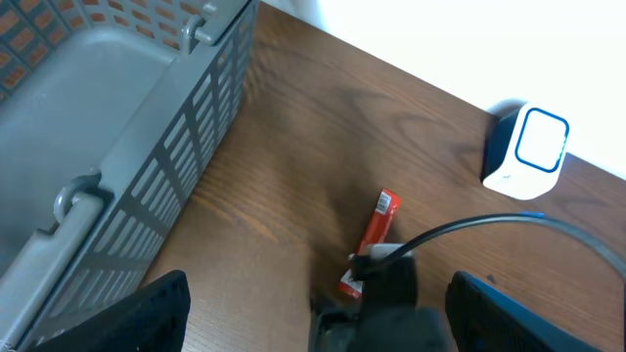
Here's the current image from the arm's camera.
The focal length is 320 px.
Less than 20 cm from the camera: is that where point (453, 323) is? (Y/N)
Y
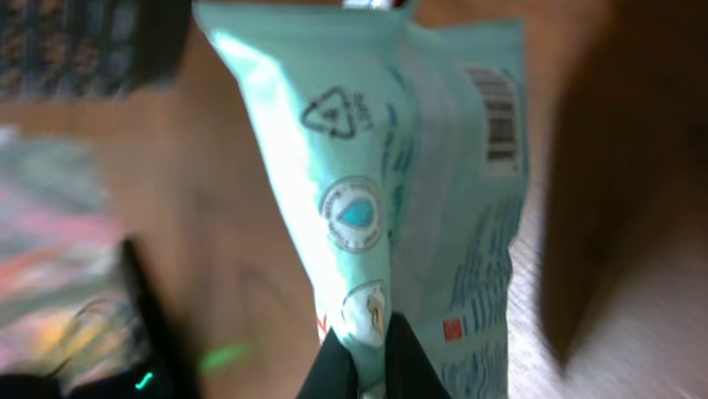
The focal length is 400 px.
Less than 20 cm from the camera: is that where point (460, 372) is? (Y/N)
Y
